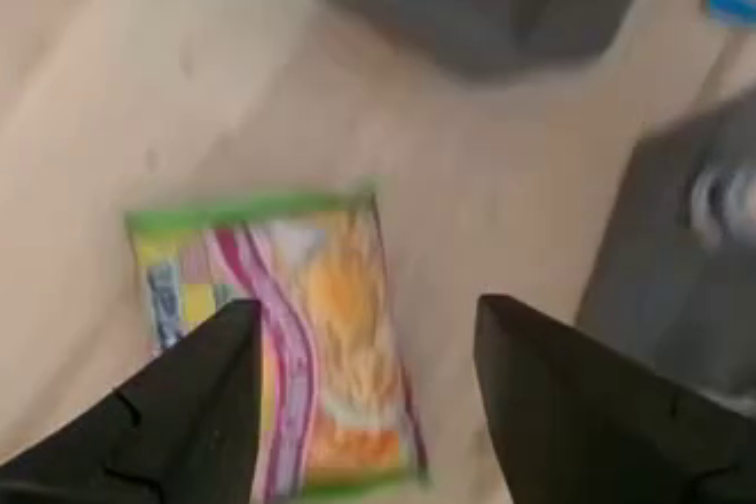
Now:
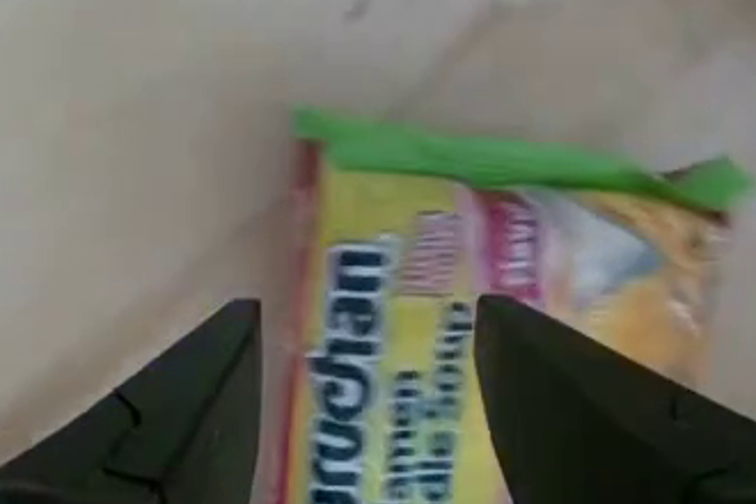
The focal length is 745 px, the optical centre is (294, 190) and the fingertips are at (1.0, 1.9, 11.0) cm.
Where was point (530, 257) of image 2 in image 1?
[255, 252]
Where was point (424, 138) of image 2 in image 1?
[186, 209]
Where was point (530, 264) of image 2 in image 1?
[256, 255]
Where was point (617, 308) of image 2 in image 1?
[315, 267]
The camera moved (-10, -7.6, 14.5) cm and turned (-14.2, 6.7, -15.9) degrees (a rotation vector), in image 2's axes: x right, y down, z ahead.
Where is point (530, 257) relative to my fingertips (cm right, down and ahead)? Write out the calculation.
In image 1: (255, 252)
Lens distortion: small
Without the rotation = (255, 252) rotated by (14.2, -6.7, 15.9) degrees = (176, 42)
Shift in x = 176 - 530 = -354 px
Pixels from centre = 176 - 294 = -118 px
Depth = (focal length * move right - pixels from centre * move ahead) / shift = (745 * (-10) - (-118) * 14.5) / (-354) = (-7450 - (-1711)) / (-354) = -5739 / (-354) = 16.2 cm
Right of the camera = (x - centre x) * depth / focal length = (530 - 294) * 16.2 / 745 = 5.1 cm
Down from the camera = (y - centre y) * depth / focal length = (257 - 190) * 16.2 / 745 = 1.5 cm
Offset = (right, down, depth) - fingertips = (5.1, 1.5, 16.2) - (1.0, 1.9, 11.0) = (4.1, -0.4, 5.2) cm
Would closing now pinch that exact spot? no
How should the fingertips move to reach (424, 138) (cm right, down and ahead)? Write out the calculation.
In image 1: (186, 209)
Lens distortion: small
Without the rotation = (186, 209) rotated by (14.2, -6.7, 15.9) degrees = (116, -23)
Shift in x = 116 - 424 = -308 px
Pixels from centre = 116 - 294 = -178 px
Depth = (focal length * move right - pixels from centre * move ahead) / shift = (745 * (-10) - (-178) * 14.5) / (-308) = (-7450 - (-2581)) / (-308) = -4869 / (-308) = 15.8 cm
Right of the camera = (x - centre x) * depth / focal length = (424 - 294) * 15.8 / 745 = 2.8 cm
Down from the camera = (y - centre y) * depth / focal length = (138 - 190) * 15.8 / 745 = -1.1 cm
Offset = (right, down, depth) - fingertips = (2.8, -1.1, 15.8) - (1.0, 1.9, 11.0) = (1.8, -3.0, 4.8) cm
Would closing now pinch that exact spot? no
